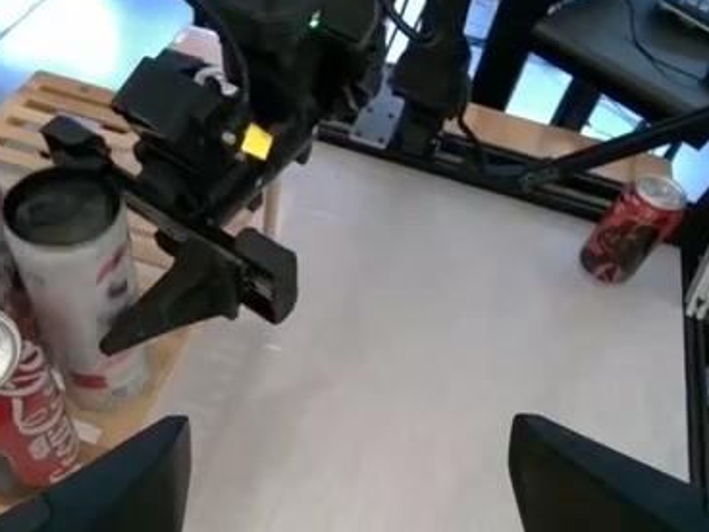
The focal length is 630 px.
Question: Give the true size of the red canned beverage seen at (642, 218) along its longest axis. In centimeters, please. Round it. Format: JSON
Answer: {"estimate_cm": 12}

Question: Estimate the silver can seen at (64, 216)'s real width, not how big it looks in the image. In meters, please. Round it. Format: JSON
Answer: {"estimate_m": 0.05}

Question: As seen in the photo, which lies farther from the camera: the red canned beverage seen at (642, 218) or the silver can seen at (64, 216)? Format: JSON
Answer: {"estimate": "red canned beverage"}

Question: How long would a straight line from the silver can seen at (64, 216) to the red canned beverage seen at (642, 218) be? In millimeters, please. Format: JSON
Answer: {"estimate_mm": 596}

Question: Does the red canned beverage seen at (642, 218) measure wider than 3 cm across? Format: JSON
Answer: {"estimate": true}

